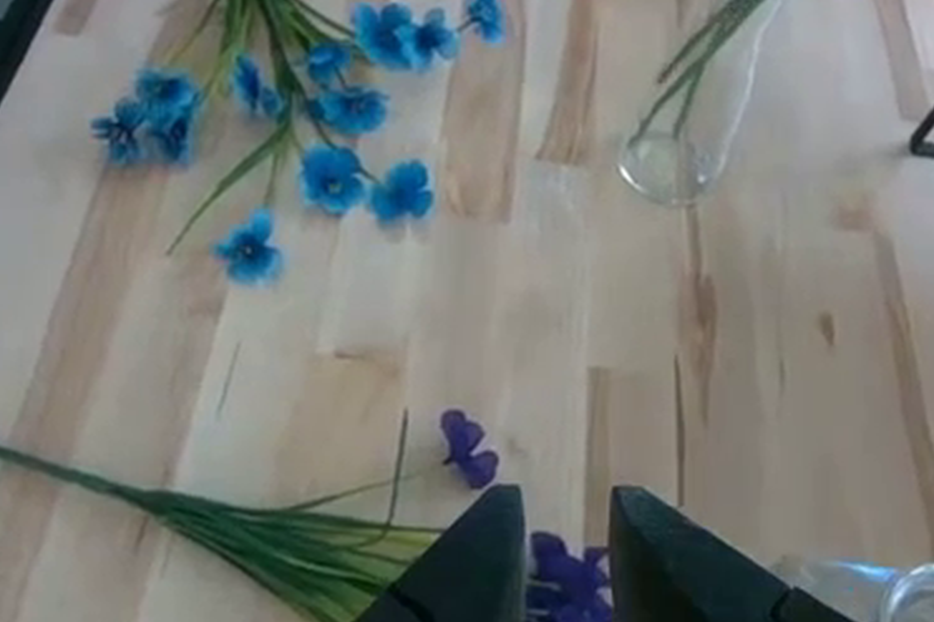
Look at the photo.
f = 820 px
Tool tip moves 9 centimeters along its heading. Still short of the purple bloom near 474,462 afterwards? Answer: Yep
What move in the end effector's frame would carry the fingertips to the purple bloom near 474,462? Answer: Left 2.5 centimeters, then down 10.1 centimeters, then forward 23.1 centimeters
